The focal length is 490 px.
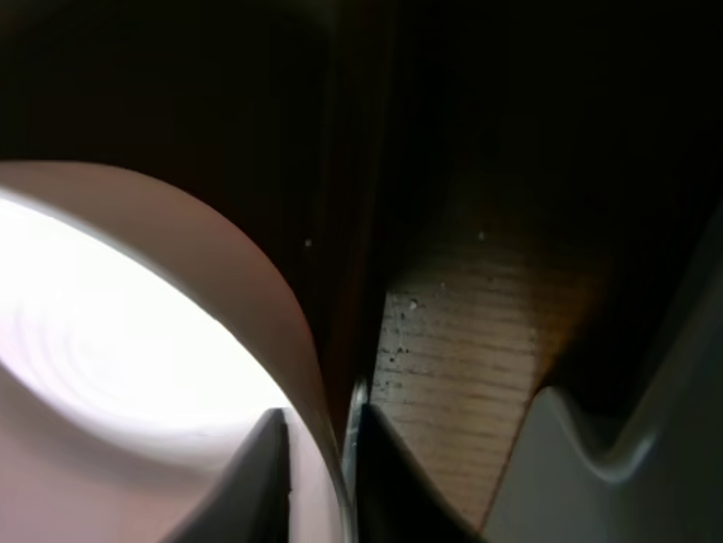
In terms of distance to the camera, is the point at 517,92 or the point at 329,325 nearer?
the point at 517,92

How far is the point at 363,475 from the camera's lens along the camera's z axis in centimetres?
7.1

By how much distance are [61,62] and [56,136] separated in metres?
0.015

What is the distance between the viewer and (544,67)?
0.090 m

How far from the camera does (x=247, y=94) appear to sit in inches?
3.66

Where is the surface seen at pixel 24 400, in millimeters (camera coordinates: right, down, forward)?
(-89, 34, 121)

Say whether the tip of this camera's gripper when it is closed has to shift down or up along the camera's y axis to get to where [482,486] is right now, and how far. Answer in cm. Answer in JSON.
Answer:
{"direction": "down", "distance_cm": 2.5}

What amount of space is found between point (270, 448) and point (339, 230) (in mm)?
49

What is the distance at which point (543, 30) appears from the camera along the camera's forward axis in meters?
0.089

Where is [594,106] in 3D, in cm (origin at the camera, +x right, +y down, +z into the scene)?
(4.3, -3.0, 9.4)

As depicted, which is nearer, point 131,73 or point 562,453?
point 131,73

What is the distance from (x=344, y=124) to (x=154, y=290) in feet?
0.182

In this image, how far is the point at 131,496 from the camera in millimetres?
127

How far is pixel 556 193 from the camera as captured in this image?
0.333 feet

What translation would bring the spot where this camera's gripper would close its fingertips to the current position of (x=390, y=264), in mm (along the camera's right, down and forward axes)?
(16, -36, 15)

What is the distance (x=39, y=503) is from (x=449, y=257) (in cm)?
12.0

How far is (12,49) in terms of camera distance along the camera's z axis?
90 millimetres

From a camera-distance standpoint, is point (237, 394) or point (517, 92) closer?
point (517, 92)

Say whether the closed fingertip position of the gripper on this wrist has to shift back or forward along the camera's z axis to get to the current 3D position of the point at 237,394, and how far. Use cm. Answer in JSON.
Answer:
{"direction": "forward", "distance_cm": 2.4}

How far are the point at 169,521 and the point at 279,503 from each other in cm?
8.1

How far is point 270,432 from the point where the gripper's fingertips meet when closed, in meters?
0.018

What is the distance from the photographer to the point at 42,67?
0.301ft

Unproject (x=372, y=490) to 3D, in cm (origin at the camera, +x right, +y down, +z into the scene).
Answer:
(0.1, 2.9, 6.4)

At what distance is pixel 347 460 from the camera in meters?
0.134
